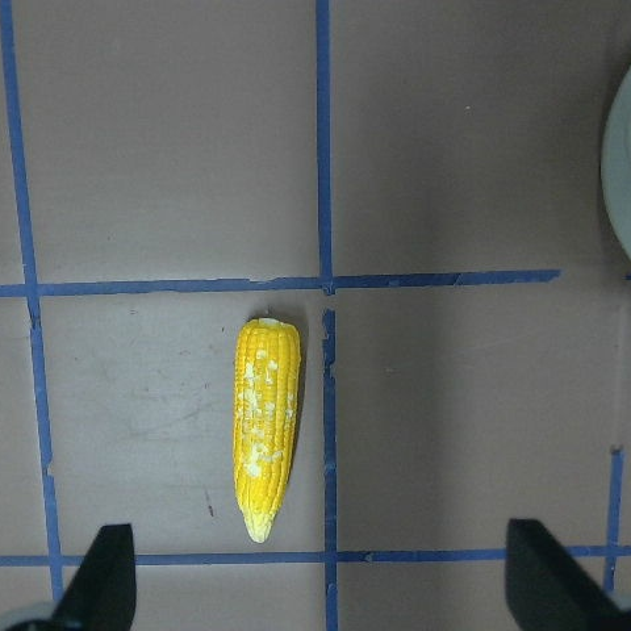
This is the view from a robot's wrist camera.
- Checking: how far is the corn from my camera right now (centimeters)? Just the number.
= 44.8
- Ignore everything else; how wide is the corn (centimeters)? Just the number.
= 4.5
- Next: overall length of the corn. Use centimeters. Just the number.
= 17.5
